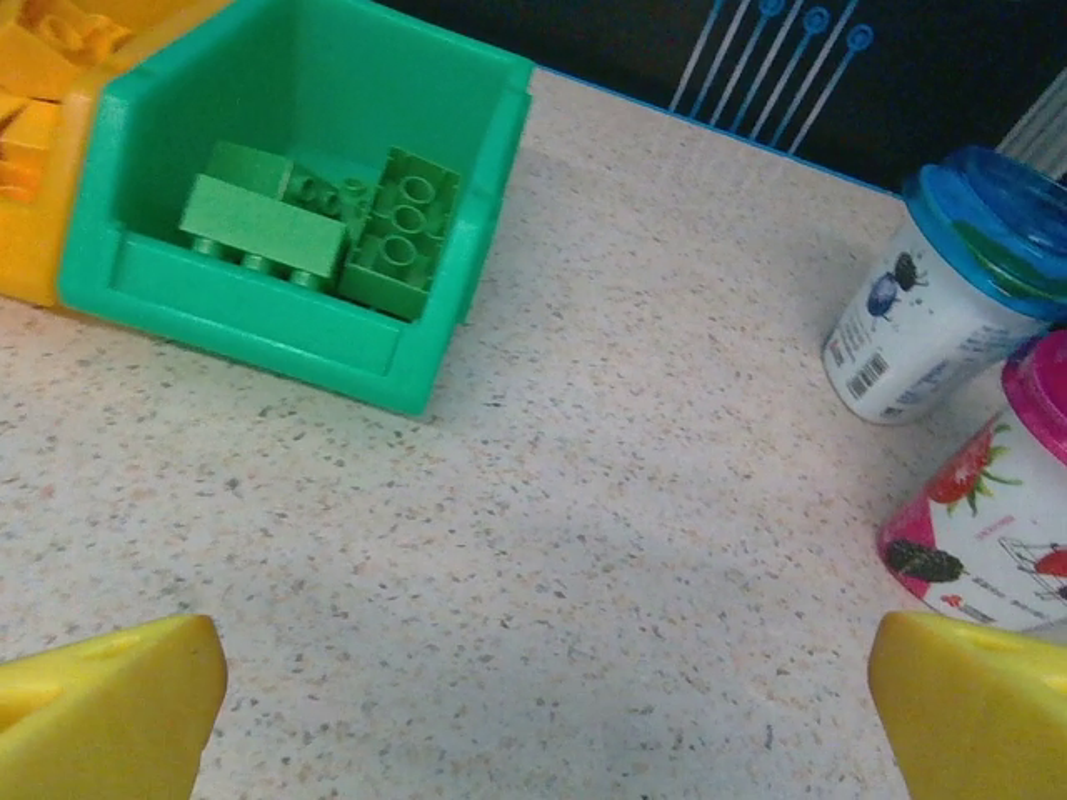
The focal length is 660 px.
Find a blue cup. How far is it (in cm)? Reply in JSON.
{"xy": [942, 292], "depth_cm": 27.2}
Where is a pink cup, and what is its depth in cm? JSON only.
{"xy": [1001, 500], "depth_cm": 21.9}
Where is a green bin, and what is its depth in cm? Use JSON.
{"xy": [250, 317], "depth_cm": 20.3}
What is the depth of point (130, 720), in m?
0.07
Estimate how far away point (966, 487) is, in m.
0.23
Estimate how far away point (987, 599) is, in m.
0.24
